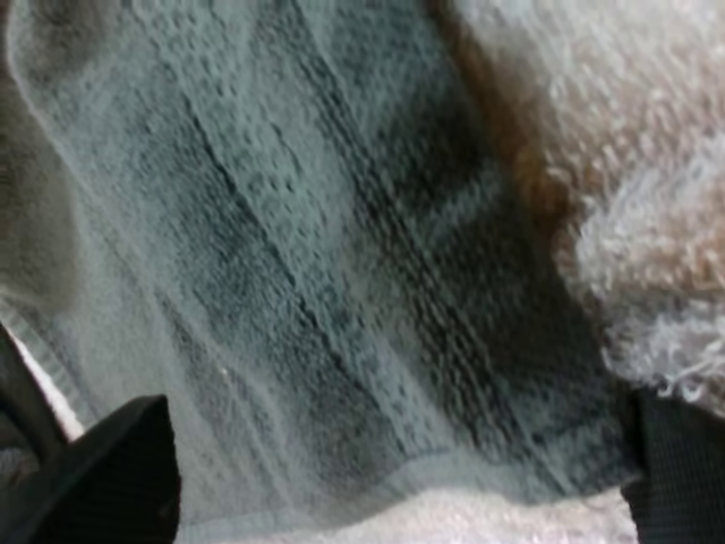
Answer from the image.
**Could you work out the distance between the surface at [665, 122] and the surface at [117, 88]?
a: 0.165 metres
b: 0.076 metres
c: 0.112 metres**
c

**What depth would a depth sensor at the camera report for the surface at [493, 224]?
a: 0.112 metres
b: 0.185 metres**
a

**Any idea how far the surface at [420, 312] is from the surface at [493, 224]? (Unit: m)**
0.019 metres

